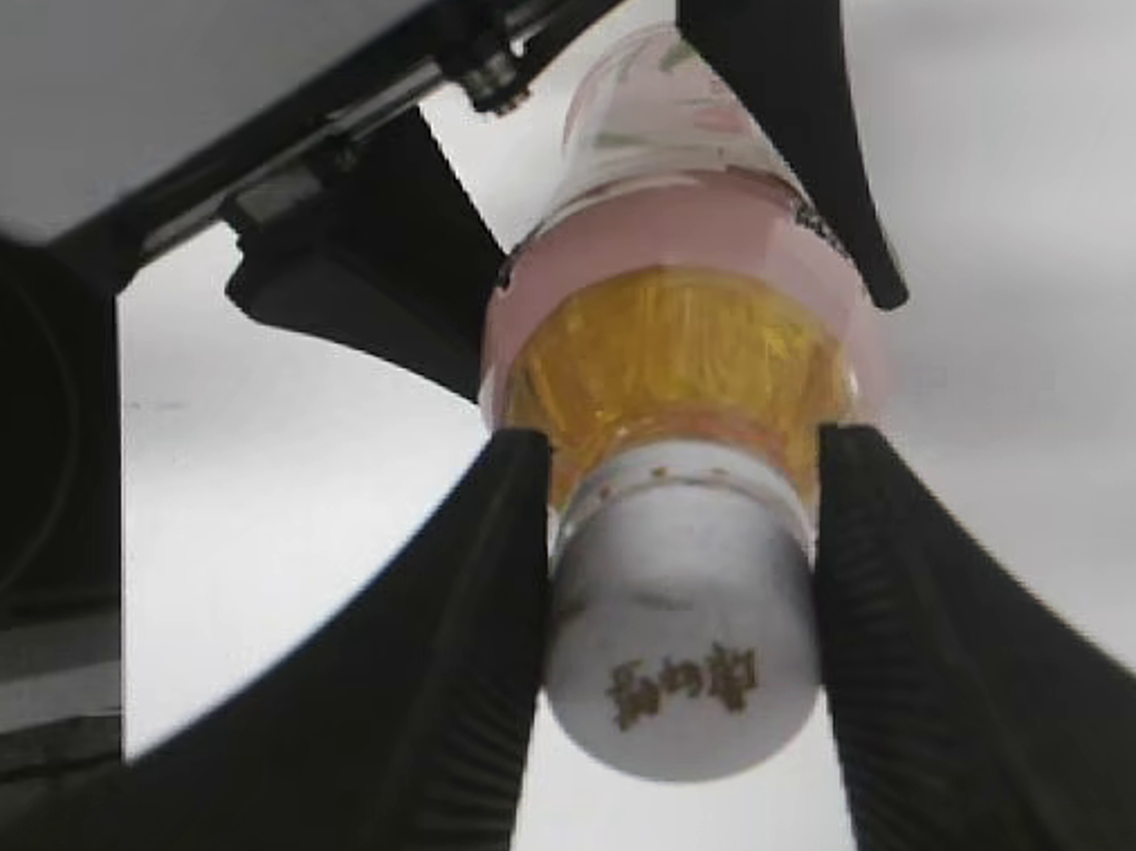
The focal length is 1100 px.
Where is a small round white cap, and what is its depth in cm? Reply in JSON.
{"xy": [676, 627], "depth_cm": 10.1}
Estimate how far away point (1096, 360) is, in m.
0.319
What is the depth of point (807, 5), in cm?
15.1
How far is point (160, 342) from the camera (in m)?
0.329
